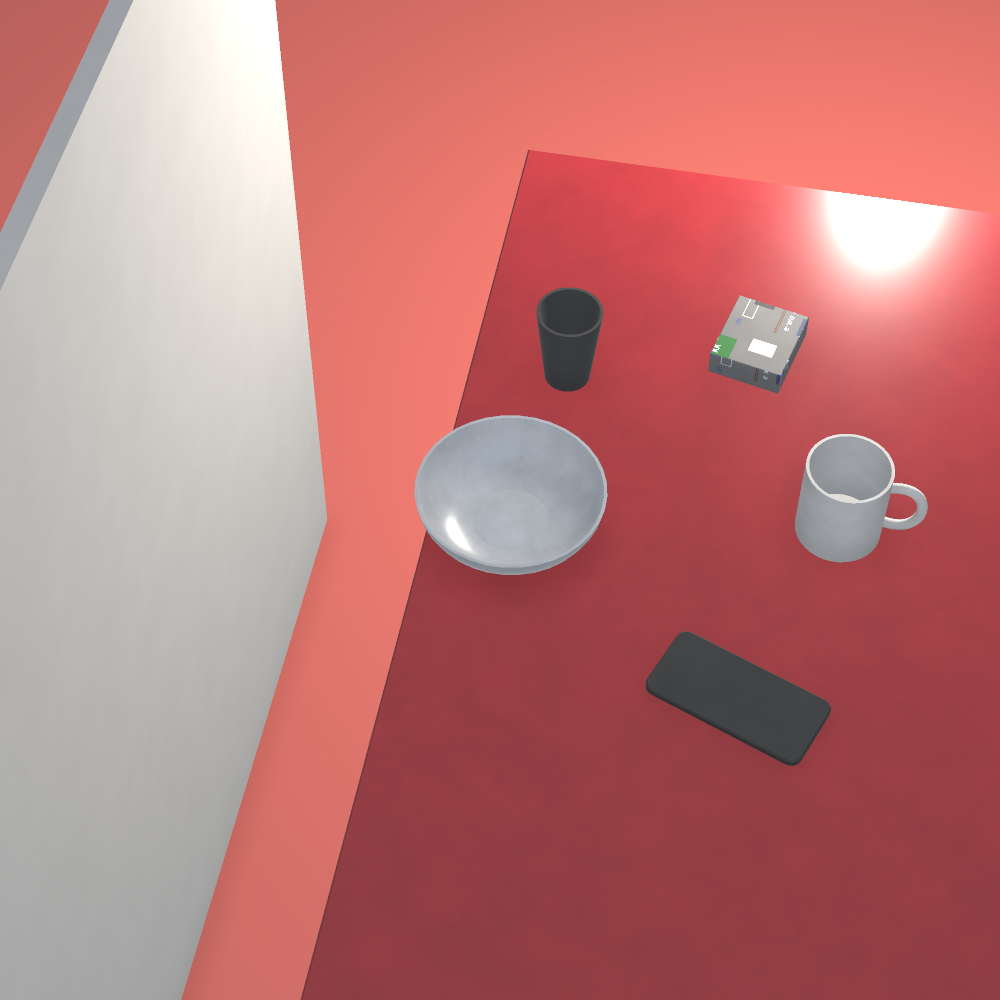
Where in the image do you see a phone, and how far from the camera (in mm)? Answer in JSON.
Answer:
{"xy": [738, 698], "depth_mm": 1918}

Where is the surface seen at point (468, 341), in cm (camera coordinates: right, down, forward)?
(-4.7, -23.9, 321.5)

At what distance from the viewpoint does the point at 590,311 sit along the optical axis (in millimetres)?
2113

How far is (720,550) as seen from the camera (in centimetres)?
202.8

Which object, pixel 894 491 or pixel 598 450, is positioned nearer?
pixel 894 491

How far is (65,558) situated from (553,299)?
0.56 meters

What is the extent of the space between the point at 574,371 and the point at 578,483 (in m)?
0.13

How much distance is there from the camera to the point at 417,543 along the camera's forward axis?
117.51 inches

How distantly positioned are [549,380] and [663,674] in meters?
0.36

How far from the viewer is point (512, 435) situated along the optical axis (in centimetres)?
207.1

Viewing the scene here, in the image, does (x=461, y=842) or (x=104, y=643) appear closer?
(x=461, y=842)

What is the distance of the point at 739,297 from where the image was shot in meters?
2.19

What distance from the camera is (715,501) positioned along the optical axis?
2.06 metres

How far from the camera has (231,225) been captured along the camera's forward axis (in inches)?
88.30

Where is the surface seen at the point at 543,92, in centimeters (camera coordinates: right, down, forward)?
(7.2, -67.9, 355.3)

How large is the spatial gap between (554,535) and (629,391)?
201 mm

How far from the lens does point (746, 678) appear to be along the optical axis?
1.93m

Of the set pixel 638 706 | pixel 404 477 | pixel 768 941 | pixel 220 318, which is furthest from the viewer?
pixel 404 477

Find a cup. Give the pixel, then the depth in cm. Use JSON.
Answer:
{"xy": [568, 336], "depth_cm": 206.8}
